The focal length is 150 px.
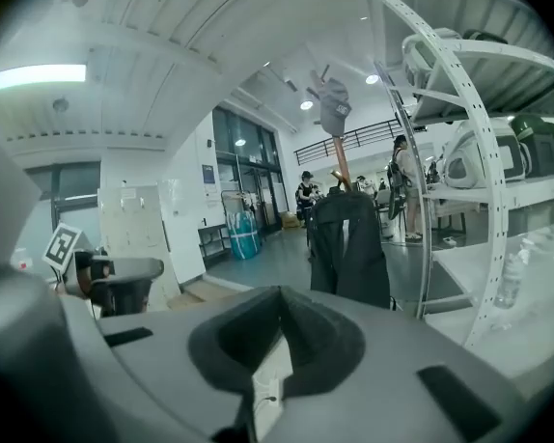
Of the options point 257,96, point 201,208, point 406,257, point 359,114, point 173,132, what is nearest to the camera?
point 406,257

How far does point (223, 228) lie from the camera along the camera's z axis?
3205 millimetres

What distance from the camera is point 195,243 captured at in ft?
7.519

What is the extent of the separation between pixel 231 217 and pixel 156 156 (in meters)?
1.890

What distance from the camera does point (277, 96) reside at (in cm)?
393.9

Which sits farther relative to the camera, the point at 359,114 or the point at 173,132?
the point at 359,114

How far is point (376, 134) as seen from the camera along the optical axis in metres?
4.312

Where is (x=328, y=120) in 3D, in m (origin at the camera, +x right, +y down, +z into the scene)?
(0.204, -0.403, 0.486)

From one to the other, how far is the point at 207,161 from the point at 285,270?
9.679 feet

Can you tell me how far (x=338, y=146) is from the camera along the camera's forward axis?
0.520 m

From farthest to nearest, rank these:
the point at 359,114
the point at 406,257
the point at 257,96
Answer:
the point at 359,114 > the point at 257,96 > the point at 406,257

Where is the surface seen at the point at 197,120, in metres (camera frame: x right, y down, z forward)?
(-1.213, -1.515, 1.762)

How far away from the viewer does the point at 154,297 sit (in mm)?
1628

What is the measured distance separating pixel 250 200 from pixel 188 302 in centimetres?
315.0

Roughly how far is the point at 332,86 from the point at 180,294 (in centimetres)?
285.3

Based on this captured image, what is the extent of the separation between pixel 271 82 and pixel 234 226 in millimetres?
4392

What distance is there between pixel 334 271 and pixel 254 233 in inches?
95.24

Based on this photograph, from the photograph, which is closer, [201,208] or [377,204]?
[377,204]

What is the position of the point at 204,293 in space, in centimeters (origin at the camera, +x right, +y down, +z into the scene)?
(-97.6, 97.4, 173.7)

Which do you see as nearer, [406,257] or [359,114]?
[406,257]

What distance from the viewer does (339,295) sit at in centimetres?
44.1

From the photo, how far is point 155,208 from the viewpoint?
6.022ft

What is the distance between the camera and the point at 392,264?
4.105ft
